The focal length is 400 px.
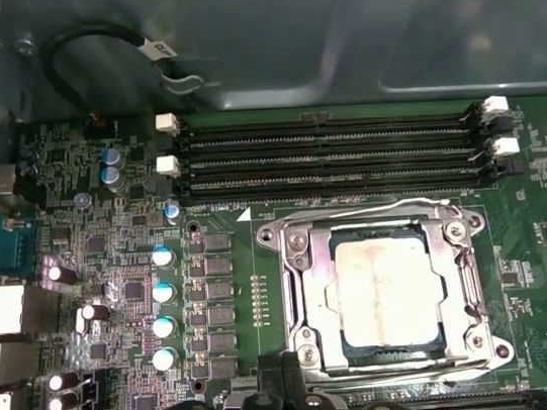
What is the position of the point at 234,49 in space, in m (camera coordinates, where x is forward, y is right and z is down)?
(0.161, -0.016, -0.062)

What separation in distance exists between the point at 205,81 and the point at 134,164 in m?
0.05

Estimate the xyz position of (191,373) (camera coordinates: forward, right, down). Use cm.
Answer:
(15.8, -3.3, 6.8)

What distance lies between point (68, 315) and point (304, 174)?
0.12 meters

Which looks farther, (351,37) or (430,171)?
(430,171)

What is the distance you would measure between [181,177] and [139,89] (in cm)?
4.3

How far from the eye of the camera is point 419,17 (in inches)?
5.92

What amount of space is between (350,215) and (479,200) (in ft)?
0.20

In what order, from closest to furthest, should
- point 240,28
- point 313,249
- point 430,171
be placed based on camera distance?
point 240,28 < point 313,249 < point 430,171

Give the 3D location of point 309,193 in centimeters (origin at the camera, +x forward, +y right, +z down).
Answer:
(18.4, 1.6, -0.5)

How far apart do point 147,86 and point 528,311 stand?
0.628 ft

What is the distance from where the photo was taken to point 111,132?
0.616ft

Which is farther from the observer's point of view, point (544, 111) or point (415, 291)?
point (544, 111)

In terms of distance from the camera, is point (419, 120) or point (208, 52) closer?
point (208, 52)

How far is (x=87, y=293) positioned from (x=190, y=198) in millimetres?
60

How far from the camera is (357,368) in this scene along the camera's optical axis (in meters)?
0.16

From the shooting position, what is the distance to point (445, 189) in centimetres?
18.9

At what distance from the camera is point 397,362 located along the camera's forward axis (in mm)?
161

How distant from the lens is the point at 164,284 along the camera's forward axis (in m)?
0.16

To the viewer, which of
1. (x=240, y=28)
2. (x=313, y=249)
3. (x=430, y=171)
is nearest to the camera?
(x=240, y=28)

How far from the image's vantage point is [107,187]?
17.9cm

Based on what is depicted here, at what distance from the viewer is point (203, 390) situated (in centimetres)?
15.7

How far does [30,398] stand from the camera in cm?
15.1
